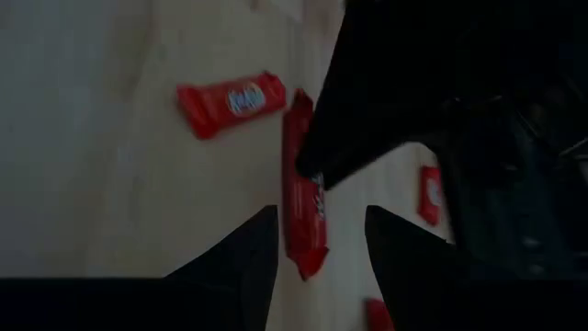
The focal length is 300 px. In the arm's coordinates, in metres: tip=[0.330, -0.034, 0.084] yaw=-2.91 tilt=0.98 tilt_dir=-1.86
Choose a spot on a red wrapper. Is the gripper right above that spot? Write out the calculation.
Red wrapper: pixel (221, 105)
Where the gripper would land: (218, 255)
Offset right in the picture ≈ -0.015 m
Offset up in the picture ≈ 0.098 m
Picture right, in the arm's axes = (cos(yaw), sin(yaw)) = (cos(-2.91), sin(-2.91)) = (-0.973, -0.230)
Picture up, in the arm's axes = (-sin(yaw), cos(yaw)) = (0.230, -0.973)
Move = offset right × picture right + offset up × picture up = -0.015 × (-0.973, -0.230) + 0.098 × (0.230, -0.973) = (0.037, -0.092) m
Target = tip + move = (0.330, -0.034) + (0.037, -0.092) = (0.367, -0.126) m
Distance to move = √(0.037² + (-0.092)²) = 0.099 m
Lined up (within 0.02 m)? 0.099 ≥ 0.02, so no
